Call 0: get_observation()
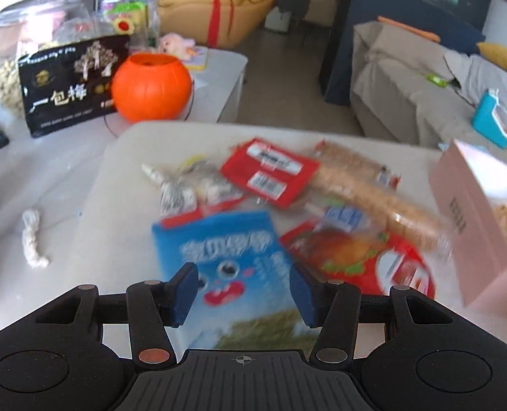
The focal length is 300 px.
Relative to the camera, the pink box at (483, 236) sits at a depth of 0.21 m.
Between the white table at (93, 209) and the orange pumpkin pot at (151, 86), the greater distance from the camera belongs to the orange pumpkin pot.
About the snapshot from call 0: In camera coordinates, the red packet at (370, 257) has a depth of 0.21 m.
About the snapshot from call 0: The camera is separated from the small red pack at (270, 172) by 0.26 m.
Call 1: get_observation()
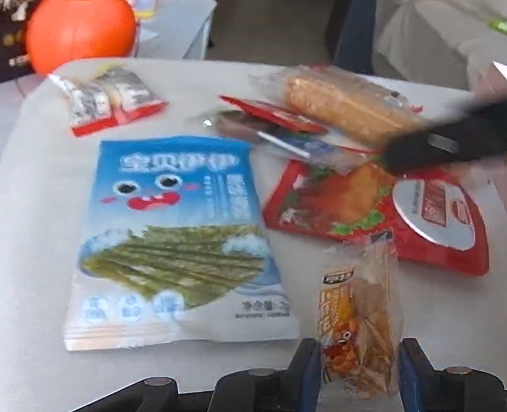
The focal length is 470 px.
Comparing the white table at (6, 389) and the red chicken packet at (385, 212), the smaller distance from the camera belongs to the white table.
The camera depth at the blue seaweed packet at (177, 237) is 0.21 m.
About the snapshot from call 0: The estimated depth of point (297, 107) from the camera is 1.71 m.
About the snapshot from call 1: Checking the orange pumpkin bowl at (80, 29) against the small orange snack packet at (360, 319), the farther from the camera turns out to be the orange pumpkin bowl.
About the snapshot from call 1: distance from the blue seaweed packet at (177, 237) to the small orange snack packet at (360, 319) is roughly 0.09 m
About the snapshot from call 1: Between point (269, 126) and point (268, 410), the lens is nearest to point (268, 410).
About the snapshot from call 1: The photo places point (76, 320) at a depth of 0.17 m.
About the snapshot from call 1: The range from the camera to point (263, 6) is 2.71 m.
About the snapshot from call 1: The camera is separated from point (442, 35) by 1.24 m.
